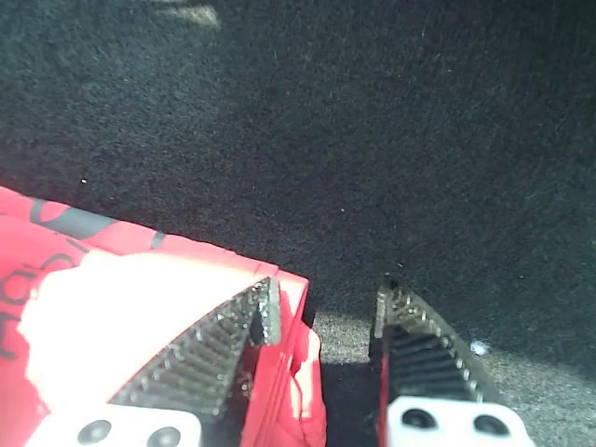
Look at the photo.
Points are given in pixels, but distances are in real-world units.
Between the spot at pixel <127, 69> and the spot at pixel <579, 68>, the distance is 0.187 m.
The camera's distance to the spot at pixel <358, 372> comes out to 0.192 m.
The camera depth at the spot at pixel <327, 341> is 0.190 m.
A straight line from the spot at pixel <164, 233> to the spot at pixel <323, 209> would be 0.069 m long.
